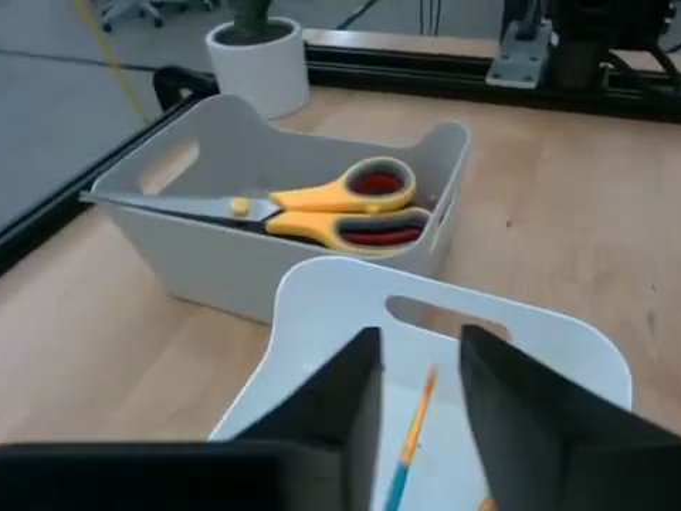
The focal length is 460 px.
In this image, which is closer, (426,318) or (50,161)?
(426,318)

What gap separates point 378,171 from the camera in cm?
28.9

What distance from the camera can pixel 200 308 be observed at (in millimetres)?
303

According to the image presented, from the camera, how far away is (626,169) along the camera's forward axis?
361mm

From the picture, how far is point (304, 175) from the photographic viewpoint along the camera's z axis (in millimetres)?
355

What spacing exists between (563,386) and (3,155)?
289.2 cm

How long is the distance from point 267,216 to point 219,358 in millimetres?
88

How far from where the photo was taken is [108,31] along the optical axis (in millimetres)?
3643

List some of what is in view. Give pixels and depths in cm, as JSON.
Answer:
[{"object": "white tray", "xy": [512, 324], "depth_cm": 18.0}]

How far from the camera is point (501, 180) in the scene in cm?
36.8

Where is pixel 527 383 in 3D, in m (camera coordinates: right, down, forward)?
(0.030, 0.021, 0.071)

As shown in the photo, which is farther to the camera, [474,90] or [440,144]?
[474,90]

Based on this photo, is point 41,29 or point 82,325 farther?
point 41,29

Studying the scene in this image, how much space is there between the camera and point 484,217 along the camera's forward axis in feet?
1.11

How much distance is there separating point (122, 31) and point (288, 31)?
381.9cm

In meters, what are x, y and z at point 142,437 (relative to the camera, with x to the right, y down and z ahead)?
(-0.102, 0.094, 0.243)

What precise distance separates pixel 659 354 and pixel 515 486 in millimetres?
223

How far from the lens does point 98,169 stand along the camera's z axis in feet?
1.36
